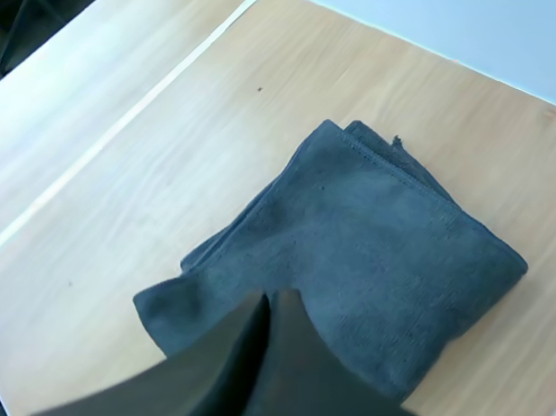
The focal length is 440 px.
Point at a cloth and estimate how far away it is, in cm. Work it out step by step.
Location: (394, 270)
Opposite edges: (244, 210), (420, 379)
Size in the image = √((420 − 244)² + (379 − 210)²) = 244 px
Actual size ≈ 17.4 cm
Distance from the camera = focal length × actual size ÷ size in the image = 440 × 17.4 ÷ 244 = 31.4 cm
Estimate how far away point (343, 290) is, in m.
0.299
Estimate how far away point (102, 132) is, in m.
0.456
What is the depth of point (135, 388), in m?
0.064
